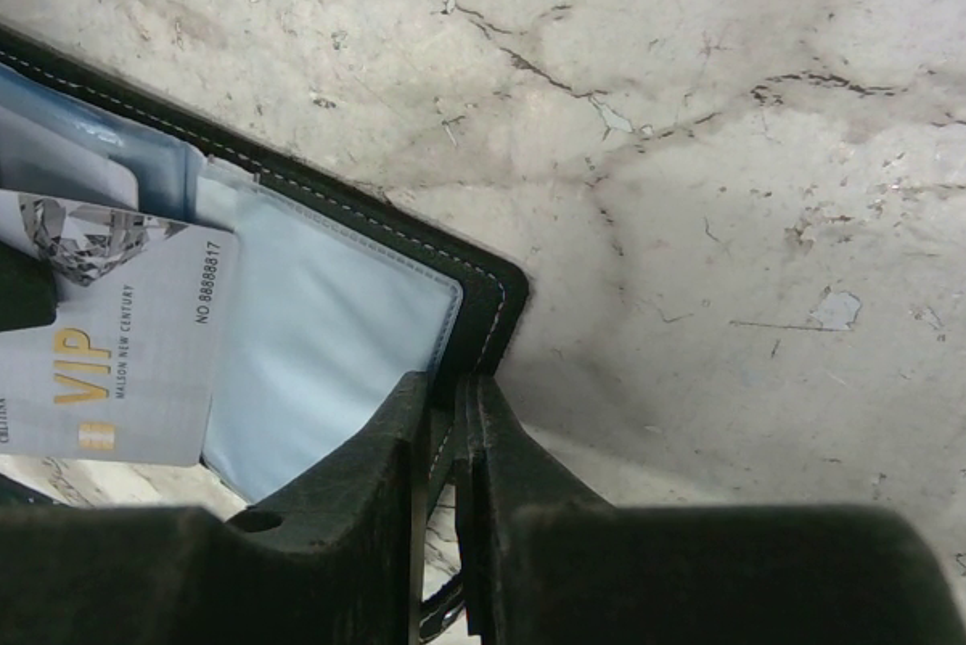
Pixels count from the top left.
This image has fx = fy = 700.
Query: How far is the portrait credit card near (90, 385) from my fingertips? Tell me briefly.
Result: 9.0 cm.
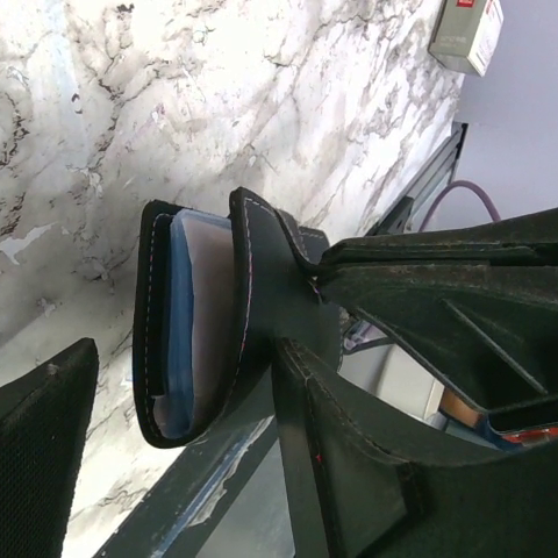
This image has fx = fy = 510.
Query: How far is the black card holder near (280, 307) from my fingertips? Tell me briefly.
Result: 3.1 cm.
